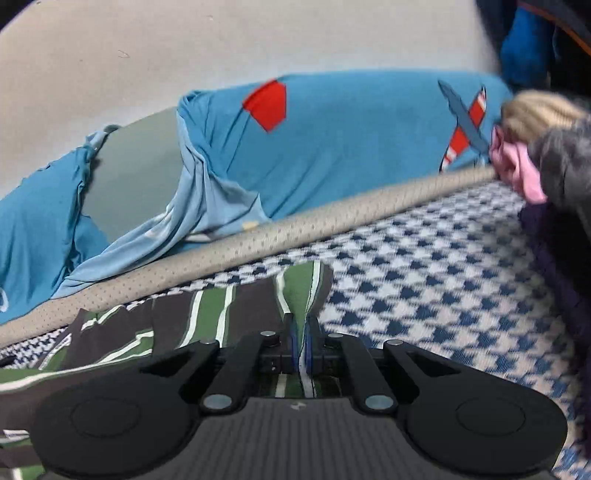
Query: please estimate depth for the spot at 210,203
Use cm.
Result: It's about 26.3 cm away.
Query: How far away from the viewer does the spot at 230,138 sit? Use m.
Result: That's 0.263 m.
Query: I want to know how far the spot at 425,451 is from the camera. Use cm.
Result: 3.8 cm, roughly.
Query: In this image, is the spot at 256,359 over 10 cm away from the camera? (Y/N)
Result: N
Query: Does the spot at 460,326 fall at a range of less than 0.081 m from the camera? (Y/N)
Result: N
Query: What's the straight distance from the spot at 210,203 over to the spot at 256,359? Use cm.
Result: I'd say 21.3 cm.
